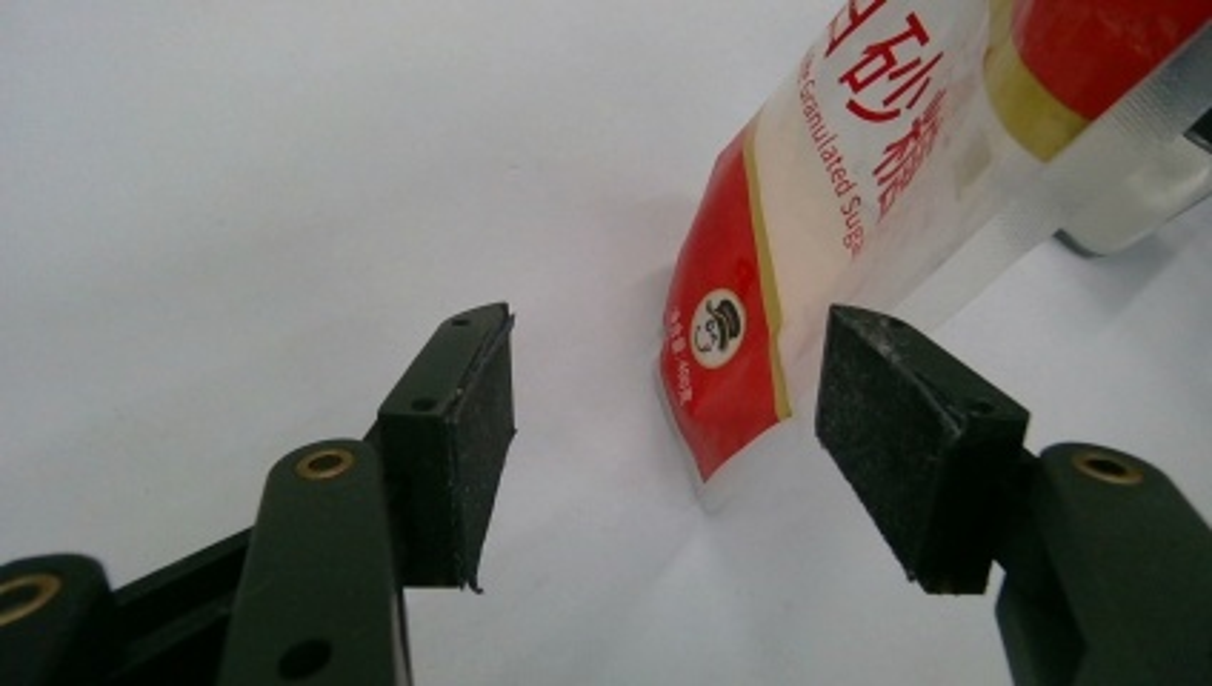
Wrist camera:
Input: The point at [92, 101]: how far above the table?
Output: It's 0 mm up.
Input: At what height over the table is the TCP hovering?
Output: The tips are 77 mm up.
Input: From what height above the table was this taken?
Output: It's 171 mm up.
